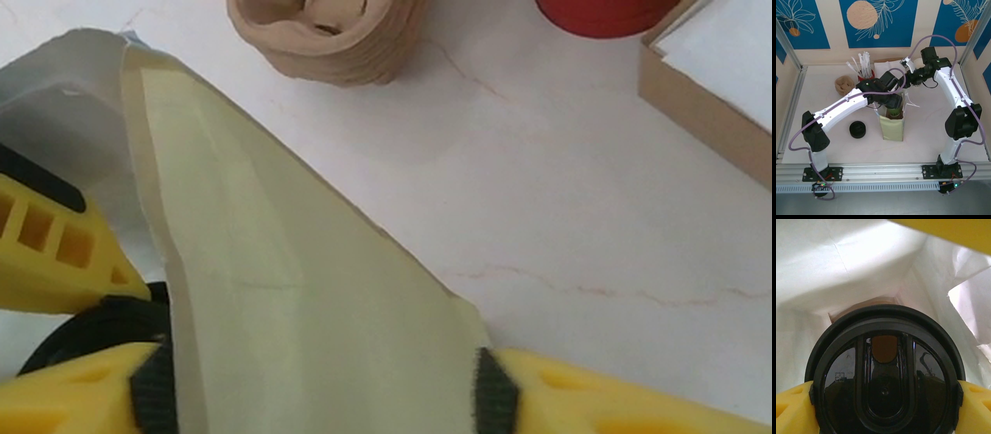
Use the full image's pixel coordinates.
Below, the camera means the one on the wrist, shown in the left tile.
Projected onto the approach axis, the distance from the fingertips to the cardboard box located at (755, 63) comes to 19.5 cm.
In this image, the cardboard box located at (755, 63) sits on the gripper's right.
